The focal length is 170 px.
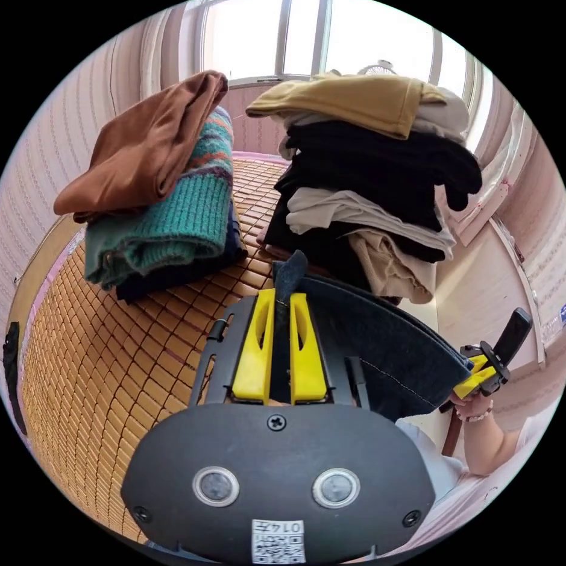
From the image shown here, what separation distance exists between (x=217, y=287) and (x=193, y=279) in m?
0.050

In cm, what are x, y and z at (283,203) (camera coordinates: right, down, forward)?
(0.1, -14.2, 28.5)

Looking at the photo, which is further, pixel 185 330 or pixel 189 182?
pixel 185 330

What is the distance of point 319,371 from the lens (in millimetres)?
67

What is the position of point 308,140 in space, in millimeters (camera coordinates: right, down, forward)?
(35, -198, 187)

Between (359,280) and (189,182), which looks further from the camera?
(359,280)

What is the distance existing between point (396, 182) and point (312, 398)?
252 mm

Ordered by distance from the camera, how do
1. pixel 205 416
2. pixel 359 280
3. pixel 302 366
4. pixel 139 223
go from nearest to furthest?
pixel 205 416, pixel 302 366, pixel 139 223, pixel 359 280

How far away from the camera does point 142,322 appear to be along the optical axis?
249 millimetres

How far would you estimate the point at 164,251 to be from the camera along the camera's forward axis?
175mm

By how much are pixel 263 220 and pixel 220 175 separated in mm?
186

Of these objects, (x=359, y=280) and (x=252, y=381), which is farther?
(x=359, y=280)

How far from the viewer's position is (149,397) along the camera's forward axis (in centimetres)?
18.1

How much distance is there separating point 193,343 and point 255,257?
19.8cm

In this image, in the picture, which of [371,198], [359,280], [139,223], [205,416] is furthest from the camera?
[359,280]

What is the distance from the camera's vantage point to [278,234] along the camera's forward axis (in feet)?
0.951

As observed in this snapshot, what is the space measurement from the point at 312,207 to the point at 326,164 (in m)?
0.067

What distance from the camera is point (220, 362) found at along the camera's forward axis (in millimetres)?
69

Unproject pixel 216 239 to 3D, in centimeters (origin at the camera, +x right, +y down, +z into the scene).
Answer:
(-8.5, -5.6, 20.5)

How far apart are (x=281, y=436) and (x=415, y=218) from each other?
0.289m

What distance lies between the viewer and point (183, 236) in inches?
7.01

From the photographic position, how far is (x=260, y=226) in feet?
1.254

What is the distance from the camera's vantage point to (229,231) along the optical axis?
271 mm
